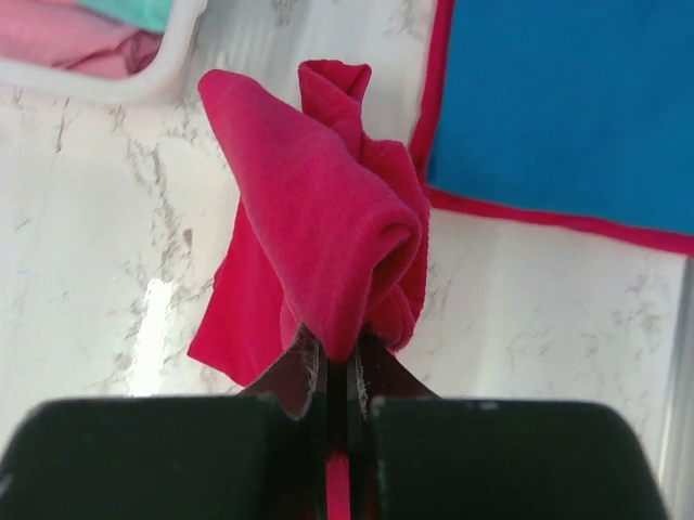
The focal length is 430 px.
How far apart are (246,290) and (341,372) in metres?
0.222

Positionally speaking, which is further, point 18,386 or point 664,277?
point 664,277

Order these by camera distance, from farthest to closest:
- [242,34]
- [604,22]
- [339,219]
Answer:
[242,34] → [604,22] → [339,219]

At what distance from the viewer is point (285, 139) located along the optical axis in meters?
0.137

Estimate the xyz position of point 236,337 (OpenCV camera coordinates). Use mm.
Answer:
(-80, 56, 311)

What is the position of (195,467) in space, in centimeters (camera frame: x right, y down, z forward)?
(-1.1, 1.5, 3.1)

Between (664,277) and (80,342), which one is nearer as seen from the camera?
(80,342)

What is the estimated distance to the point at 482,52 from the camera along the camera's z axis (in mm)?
285

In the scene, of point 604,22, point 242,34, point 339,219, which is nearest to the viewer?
point 339,219

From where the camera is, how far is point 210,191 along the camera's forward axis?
0.331 meters

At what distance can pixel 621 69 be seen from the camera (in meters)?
0.301

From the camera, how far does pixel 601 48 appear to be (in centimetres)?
29.8

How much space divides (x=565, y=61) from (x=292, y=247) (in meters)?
0.279

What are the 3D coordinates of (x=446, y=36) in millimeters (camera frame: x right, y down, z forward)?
(74, -164, 306)

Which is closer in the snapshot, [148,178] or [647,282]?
[148,178]

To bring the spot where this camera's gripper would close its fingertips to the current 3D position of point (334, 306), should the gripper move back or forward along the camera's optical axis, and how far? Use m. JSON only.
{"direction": "back", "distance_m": 0.044}

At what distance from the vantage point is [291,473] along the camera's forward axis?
0.160 ft

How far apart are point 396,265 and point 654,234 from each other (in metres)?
0.321

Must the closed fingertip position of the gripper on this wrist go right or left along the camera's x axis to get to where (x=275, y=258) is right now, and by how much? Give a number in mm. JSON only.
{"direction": "left", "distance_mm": 18}

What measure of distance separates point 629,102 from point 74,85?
360 millimetres

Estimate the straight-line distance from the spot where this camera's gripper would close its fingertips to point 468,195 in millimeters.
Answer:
182

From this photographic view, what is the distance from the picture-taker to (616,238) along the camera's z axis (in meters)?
0.344

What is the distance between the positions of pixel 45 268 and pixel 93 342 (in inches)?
2.70

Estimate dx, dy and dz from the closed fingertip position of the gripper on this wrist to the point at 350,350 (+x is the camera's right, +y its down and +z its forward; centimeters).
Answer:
(0.3, 0.1, -4.5)

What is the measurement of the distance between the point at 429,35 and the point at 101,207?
0.978ft

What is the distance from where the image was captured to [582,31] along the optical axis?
0.296m

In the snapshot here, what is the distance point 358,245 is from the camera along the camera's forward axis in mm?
105
